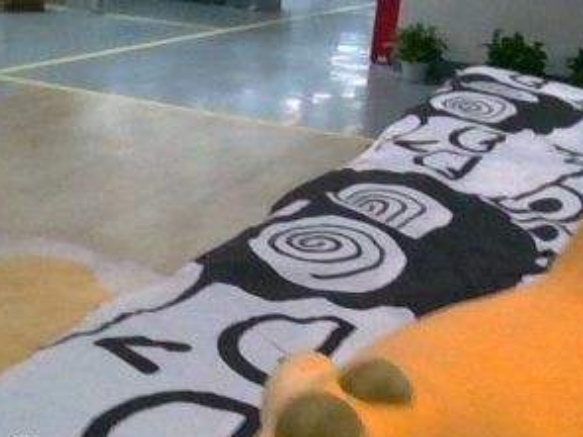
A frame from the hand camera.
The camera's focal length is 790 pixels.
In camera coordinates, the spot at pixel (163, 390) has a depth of 39 centimetres.
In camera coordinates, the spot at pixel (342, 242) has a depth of 63 centimetres.
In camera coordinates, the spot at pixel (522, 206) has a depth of 78 centimetres.
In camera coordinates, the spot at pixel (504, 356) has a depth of 25 centimetres.
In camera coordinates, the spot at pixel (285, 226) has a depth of 65 centimetres.
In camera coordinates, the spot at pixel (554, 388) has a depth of 24 centimetres.
